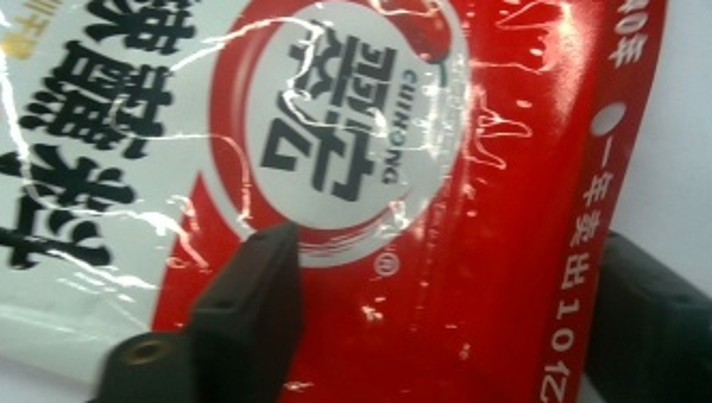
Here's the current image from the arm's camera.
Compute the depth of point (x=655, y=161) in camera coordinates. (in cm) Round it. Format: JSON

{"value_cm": 11}

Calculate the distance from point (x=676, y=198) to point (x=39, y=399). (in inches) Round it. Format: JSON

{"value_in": 6}

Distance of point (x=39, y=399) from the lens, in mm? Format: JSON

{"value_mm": 104}

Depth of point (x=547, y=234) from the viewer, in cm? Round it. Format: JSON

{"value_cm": 10}

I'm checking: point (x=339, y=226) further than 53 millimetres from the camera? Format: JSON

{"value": true}

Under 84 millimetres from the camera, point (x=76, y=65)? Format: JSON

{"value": false}

